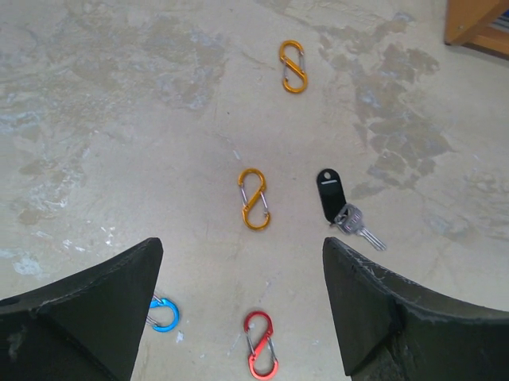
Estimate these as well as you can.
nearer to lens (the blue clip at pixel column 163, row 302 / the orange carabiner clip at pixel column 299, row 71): The blue clip
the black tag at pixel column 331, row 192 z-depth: 270 millimetres
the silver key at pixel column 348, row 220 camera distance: 267 millimetres
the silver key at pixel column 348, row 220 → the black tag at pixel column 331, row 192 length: 28 millimetres
